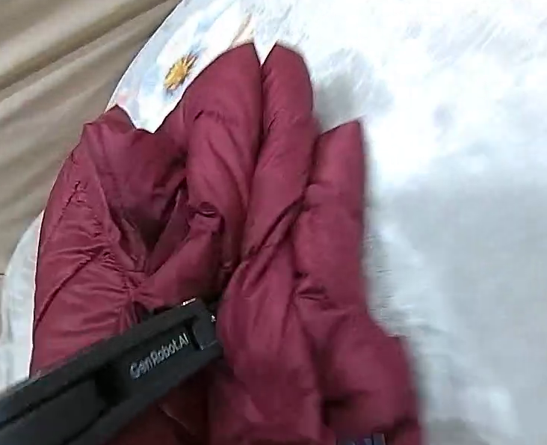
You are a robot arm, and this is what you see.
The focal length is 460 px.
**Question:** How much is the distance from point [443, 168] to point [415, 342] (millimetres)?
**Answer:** 77

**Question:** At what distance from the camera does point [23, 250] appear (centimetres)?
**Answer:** 81

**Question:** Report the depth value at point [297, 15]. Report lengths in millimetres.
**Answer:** 382

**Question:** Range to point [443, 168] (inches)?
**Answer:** 8

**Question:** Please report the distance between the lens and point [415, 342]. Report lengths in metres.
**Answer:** 0.17

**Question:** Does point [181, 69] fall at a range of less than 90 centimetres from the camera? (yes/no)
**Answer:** yes

